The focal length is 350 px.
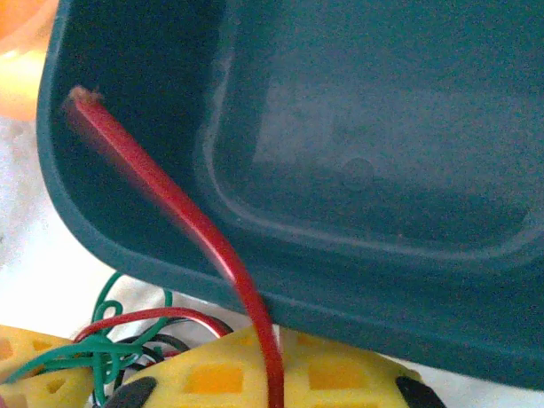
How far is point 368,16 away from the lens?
136 millimetres

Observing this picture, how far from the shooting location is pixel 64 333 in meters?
0.176

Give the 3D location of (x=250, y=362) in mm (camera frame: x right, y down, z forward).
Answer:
(-4, 32, 69)

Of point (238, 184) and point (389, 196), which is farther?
point (238, 184)

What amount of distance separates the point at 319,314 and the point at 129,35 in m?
0.107

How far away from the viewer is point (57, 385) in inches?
4.95

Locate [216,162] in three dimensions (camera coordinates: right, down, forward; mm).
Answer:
(-23, -17, 148)

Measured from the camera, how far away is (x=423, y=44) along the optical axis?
12.7 centimetres

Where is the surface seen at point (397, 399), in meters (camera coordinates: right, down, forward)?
(0.021, 0.033, 0.057)

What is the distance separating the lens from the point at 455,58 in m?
0.122

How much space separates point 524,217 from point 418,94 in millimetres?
54

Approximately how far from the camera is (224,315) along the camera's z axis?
0.470 ft

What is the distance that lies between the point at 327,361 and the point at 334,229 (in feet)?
0.211

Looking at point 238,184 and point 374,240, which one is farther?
point 238,184

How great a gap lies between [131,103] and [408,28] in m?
0.104

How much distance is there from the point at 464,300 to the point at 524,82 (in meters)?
0.074

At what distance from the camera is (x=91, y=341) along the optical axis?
0.442 ft

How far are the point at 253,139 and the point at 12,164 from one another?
0.166 meters

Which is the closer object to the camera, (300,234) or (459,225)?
(459,225)

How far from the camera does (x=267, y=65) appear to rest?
149mm

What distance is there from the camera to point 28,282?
192mm
